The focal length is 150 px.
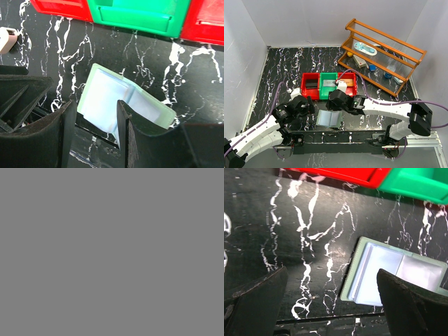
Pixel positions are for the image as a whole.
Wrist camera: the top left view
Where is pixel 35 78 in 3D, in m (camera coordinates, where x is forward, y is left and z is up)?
(0.181, 0.094, 0.006)

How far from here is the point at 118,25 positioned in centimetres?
21.2

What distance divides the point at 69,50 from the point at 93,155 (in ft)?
0.714

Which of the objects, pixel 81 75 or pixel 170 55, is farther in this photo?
pixel 81 75

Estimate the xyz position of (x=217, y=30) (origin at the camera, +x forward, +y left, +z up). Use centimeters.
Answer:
(16.3, -10.9, 5.6)

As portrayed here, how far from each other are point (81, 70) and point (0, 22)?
0.256 metres

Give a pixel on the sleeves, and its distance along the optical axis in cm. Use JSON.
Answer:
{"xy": [109, 94], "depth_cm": 25.2}

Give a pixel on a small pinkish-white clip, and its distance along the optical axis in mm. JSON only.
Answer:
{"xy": [4, 34], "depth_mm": 318}

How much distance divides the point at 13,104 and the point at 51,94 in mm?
161

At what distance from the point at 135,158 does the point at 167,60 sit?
0.608ft

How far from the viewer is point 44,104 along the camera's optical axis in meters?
0.338

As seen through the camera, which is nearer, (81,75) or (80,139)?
(81,75)

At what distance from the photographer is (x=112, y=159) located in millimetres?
293

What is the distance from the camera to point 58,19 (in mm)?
287

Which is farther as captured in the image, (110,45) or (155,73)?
(110,45)

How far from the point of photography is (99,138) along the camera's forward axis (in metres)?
0.298

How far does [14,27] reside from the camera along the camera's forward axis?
1.108 feet

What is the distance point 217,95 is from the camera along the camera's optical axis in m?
0.208

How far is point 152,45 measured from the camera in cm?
22.9
